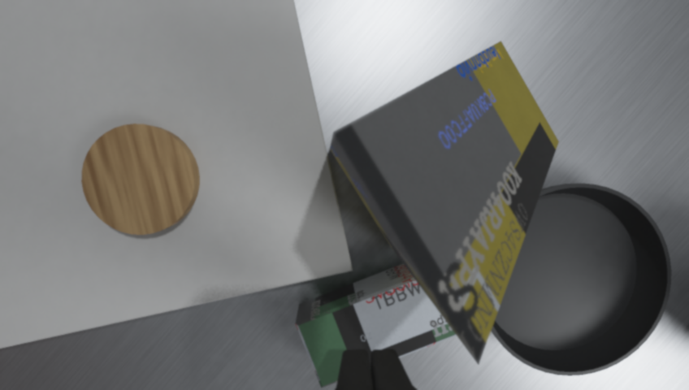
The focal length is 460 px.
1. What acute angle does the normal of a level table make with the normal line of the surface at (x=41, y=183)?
0 deg.
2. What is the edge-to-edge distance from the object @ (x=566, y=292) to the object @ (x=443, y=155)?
0.7 cm.
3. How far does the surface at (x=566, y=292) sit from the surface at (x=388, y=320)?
7.4 cm.
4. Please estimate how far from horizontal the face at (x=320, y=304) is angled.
90 deg.
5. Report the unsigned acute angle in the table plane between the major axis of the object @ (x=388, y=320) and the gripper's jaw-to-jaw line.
21 deg.
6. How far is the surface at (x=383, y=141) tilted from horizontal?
53 deg.
